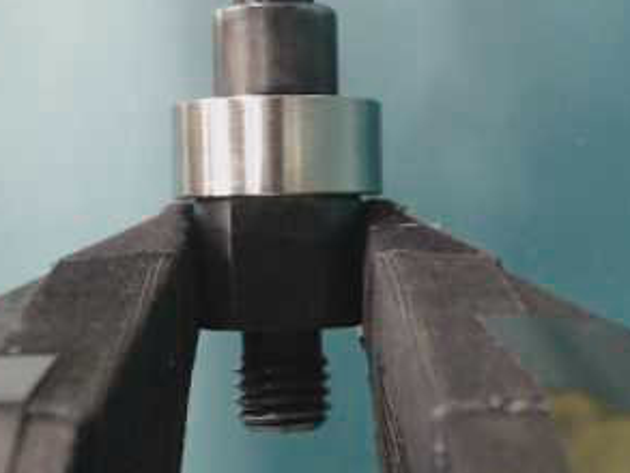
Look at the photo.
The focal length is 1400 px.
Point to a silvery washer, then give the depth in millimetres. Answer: column 278, row 147, 150 mm
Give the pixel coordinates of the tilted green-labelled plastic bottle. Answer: tilted green-labelled plastic bottle not visible
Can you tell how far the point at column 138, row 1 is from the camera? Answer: around 215 mm
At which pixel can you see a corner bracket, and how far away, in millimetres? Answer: not visible
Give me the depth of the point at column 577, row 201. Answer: around 206 mm
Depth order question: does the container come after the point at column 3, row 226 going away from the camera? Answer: container not visible
